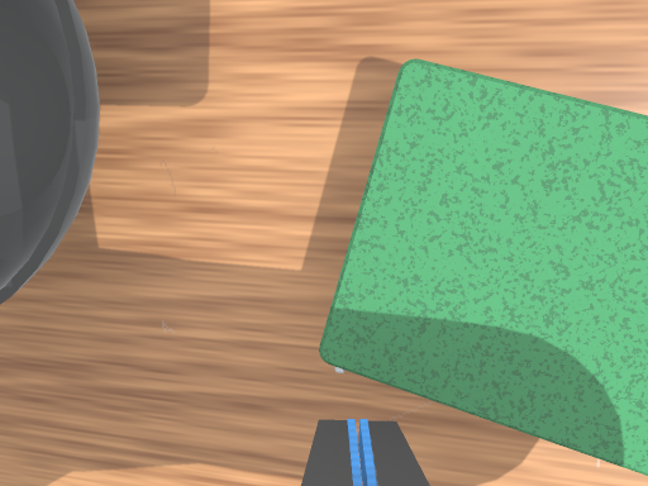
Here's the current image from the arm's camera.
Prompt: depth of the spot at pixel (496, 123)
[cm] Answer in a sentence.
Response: The estimated depth of the spot at pixel (496, 123) from the camera is 11.5cm.

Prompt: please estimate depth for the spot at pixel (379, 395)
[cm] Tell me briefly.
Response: The depth of the spot at pixel (379, 395) is 15.6cm.

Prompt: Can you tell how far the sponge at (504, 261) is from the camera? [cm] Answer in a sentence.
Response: Relative to the camera, the sponge at (504, 261) sits at a depth of 11.9cm.

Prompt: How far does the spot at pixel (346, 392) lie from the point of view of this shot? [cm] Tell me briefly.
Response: The spot at pixel (346, 392) is at a depth of 15.8cm.

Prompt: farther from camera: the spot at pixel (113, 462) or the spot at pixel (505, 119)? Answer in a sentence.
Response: Between the spot at pixel (113, 462) and the spot at pixel (505, 119), the one lying at greater depth is the spot at pixel (113, 462).

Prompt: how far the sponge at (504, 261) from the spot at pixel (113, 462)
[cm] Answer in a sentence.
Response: From the sponge at (504, 261) to the spot at pixel (113, 462) it is 14.1cm.

